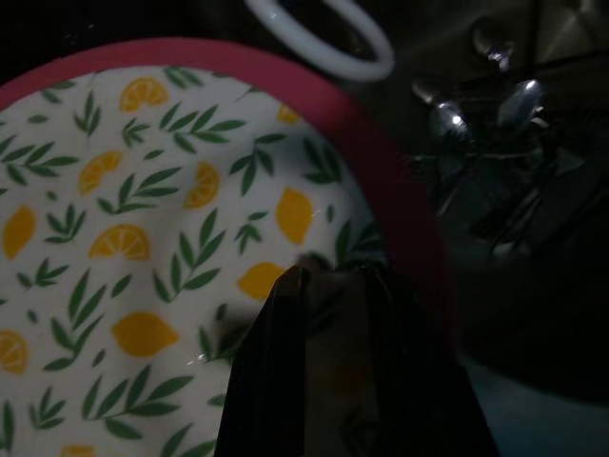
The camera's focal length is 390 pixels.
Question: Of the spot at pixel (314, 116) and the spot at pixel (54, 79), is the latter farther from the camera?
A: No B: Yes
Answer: B

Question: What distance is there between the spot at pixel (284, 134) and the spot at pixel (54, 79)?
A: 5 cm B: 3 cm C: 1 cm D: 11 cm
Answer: D

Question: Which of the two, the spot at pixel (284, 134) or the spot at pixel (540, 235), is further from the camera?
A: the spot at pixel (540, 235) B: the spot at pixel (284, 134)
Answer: A

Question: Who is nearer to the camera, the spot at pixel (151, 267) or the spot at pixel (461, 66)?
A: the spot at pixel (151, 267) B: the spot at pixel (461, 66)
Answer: A

